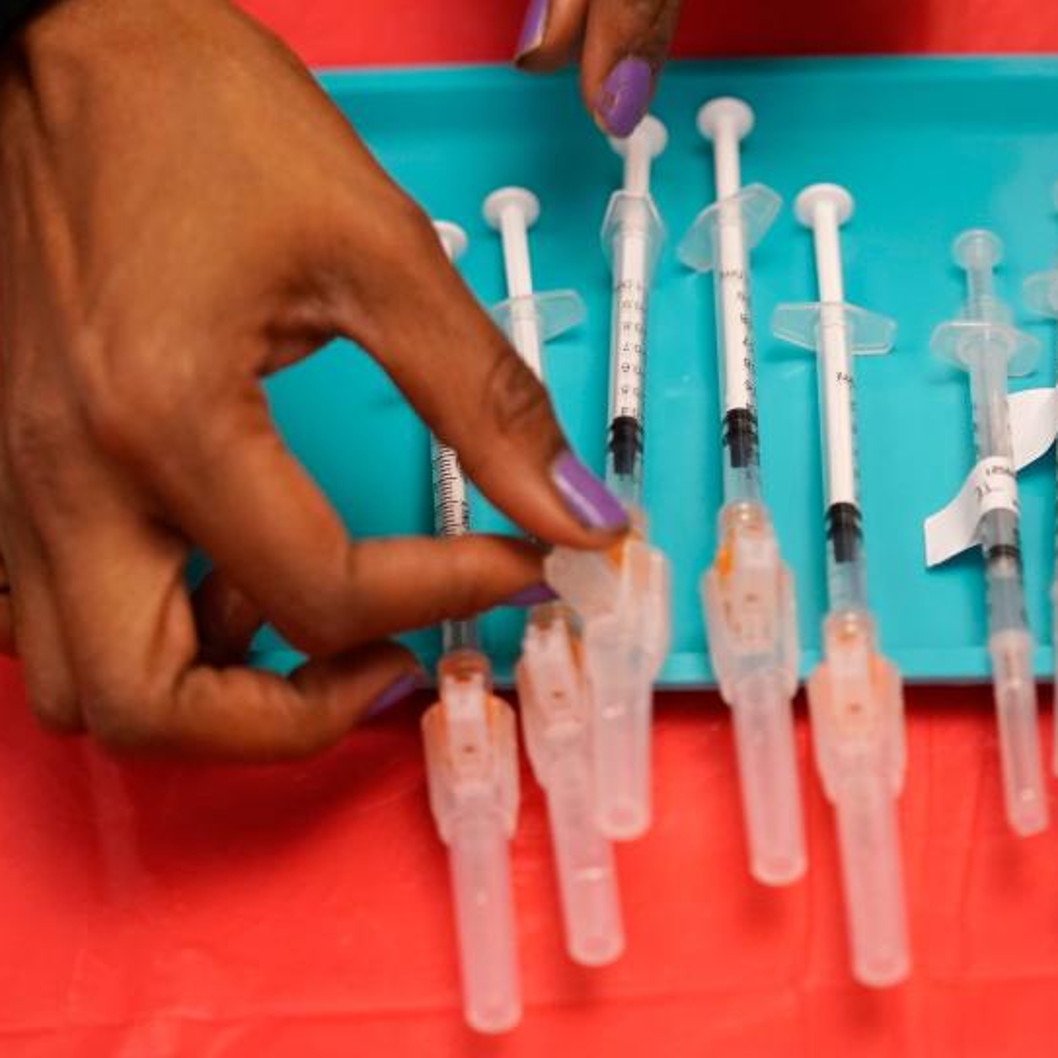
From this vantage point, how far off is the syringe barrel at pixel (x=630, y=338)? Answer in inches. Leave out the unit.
24.0
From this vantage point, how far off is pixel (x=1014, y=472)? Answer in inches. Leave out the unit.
23.4
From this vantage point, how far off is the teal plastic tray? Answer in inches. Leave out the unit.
25.2
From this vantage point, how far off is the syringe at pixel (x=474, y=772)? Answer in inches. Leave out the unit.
21.5
